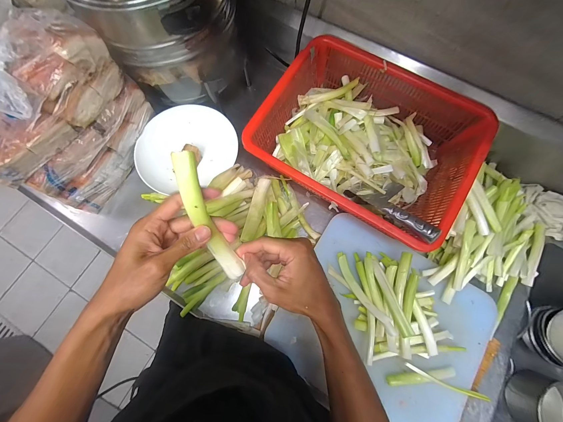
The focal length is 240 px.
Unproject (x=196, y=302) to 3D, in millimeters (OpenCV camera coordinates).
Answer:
(-185, 200, 521)

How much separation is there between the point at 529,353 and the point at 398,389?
2.151 feet

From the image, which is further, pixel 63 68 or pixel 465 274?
pixel 465 274

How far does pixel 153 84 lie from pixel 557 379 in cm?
140.4

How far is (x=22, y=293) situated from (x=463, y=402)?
2.130 m

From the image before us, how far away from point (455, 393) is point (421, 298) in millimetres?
173

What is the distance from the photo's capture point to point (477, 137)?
51.1 centimetres

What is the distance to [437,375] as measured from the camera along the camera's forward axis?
0.482 meters

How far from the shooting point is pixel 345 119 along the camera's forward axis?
1.810ft

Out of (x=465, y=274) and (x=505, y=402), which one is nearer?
(x=465, y=274)

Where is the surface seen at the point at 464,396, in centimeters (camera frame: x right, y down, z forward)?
(34.9, 35.4, 45.7)

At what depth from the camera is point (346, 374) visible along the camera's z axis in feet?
0.932

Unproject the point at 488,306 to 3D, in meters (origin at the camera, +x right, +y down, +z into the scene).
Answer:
(0.431, 0.200, 0.500)

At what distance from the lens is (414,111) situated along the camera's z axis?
0.591 metres

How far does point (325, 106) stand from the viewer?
59.2cm

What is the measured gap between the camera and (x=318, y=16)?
0.554 meters

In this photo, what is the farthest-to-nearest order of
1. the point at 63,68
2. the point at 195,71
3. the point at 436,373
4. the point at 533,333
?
the point at 533,333 > the point at 195,71 > the point at 436,373 > the point at 63,68

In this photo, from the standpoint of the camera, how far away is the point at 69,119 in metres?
0.449

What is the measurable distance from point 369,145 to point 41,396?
0.613m

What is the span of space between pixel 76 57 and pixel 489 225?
0.838 meters

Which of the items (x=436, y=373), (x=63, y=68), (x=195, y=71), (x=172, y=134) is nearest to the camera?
(x=63, y=68)

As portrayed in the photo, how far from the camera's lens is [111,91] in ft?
1.629

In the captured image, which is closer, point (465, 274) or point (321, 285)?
point (321, 285)
